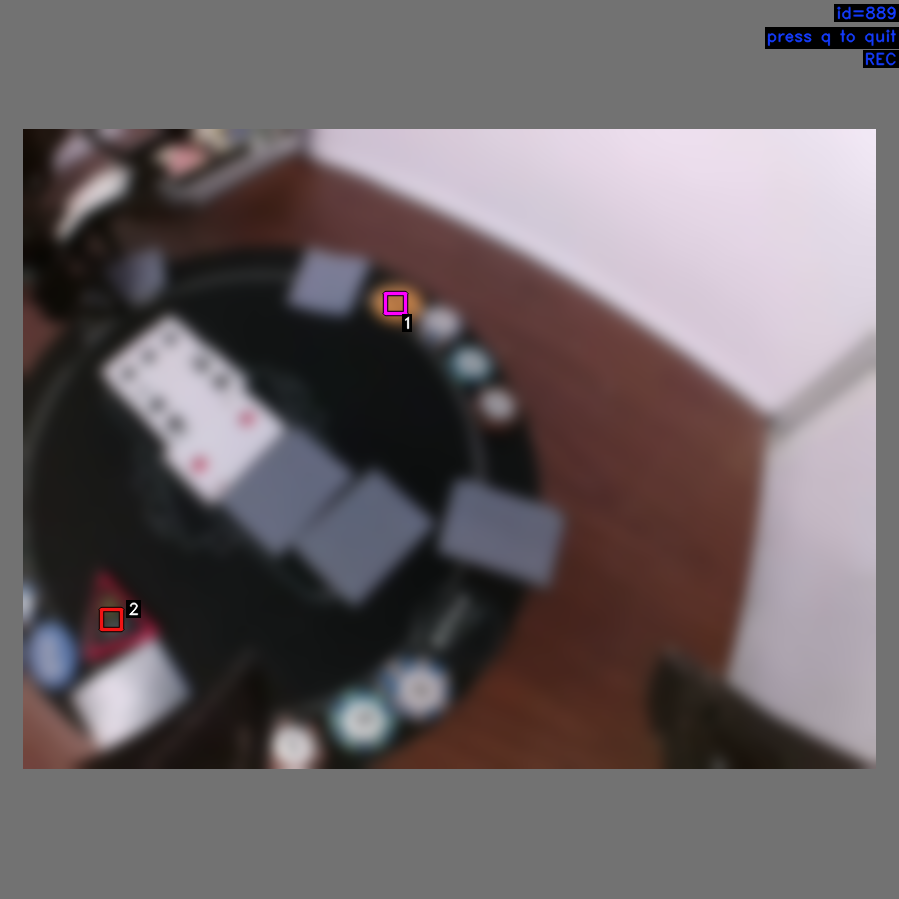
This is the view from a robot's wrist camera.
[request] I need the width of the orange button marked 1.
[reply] 48 millimeters
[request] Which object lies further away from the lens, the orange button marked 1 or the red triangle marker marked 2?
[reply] the orange button
